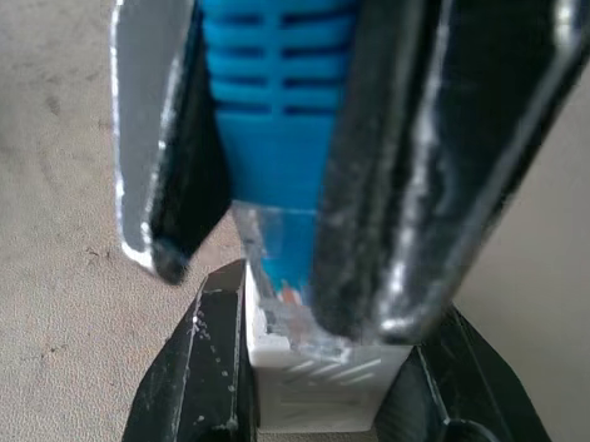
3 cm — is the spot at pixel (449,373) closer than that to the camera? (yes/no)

No.

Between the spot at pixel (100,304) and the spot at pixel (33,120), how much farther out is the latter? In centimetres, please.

2.9 cm.

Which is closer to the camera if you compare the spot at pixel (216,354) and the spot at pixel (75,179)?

The spot at pixel (216,354).

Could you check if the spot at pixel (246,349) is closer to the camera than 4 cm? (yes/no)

No.

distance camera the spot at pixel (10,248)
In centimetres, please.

10.3 cm.

